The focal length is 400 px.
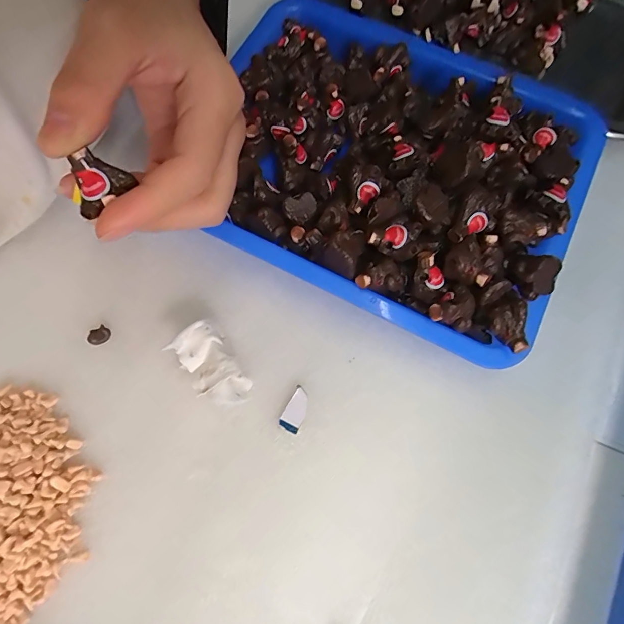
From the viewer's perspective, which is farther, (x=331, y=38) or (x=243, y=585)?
(x=331, y=38)

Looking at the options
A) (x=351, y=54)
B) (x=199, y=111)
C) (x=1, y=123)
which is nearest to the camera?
(x=199, y=111)

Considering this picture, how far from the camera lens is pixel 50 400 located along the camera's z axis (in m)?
0.205

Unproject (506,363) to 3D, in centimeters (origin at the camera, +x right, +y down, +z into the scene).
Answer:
(9.3, 2.5, 19.3)

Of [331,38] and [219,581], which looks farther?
[331,38]

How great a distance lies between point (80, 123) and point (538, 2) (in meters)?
0.321

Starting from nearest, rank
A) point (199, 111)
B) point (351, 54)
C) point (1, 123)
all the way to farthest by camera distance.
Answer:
point (199, 111), point (1, 123), point (351, 54)

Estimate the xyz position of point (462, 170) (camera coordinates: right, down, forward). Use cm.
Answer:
(7.5, -7.0, 20.0)

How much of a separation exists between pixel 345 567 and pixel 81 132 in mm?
214

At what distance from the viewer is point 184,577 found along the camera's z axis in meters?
0.189

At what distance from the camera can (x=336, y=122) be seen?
0.253 metres

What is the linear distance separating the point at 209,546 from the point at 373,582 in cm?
8.0

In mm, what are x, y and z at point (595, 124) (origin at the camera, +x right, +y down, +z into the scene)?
(163, -108, 233)

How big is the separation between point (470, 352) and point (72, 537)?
0.208m

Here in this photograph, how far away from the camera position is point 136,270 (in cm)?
22.5

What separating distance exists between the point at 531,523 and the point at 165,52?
27.2 cm

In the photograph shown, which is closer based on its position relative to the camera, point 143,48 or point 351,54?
point 143,48

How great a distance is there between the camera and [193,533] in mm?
195

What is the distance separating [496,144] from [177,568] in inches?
10.40

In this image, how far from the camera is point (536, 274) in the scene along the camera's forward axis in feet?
0.622

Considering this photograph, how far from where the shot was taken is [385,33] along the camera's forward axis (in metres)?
0.255

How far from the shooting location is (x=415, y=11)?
0.267 meters

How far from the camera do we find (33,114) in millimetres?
185
